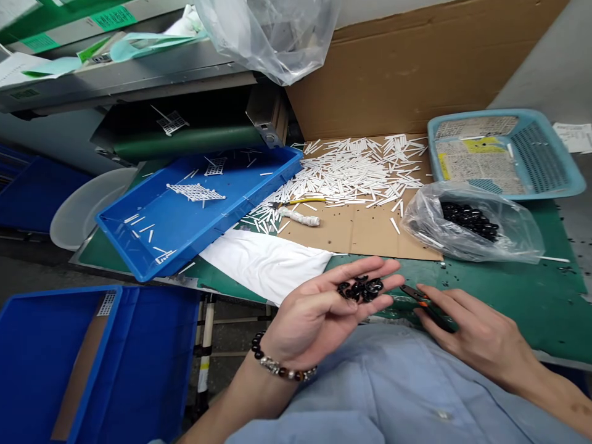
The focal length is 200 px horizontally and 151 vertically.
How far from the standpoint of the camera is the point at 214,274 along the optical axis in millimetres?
492

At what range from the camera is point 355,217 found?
45.3 cm

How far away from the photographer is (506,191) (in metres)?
0.388

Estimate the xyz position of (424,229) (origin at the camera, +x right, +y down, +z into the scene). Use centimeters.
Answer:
(24.8, 1.9, 36.6)

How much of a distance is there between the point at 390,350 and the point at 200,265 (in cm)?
46.8

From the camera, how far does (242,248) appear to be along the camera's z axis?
1.637ft

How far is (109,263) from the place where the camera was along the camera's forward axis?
2.056 ft

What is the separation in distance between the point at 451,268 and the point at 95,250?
996 millimetres

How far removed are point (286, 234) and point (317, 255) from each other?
108 millimetres

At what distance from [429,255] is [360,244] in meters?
0.134

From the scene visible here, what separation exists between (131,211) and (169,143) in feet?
1.151

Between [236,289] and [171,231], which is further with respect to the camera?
[171,231]

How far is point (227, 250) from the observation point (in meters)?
0.510

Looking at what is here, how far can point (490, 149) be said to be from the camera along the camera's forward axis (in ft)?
1.433

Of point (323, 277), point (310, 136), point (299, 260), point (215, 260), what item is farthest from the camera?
point (310, 136)

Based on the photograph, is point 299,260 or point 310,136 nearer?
point 299,260

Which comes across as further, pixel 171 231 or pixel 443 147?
pixel 171 231

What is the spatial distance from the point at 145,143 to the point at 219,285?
1.687 ft

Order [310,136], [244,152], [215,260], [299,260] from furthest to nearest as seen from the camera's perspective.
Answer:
[244,152] → [310,136] → [215,260] → [299,260]

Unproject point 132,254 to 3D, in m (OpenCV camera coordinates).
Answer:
(-0.470, 0.125, 0.589)

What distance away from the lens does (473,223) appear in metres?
0.347

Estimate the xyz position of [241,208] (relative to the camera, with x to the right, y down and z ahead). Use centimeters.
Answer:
(-14.9, -4.7, 55.3)

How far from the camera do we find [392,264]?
205 mm
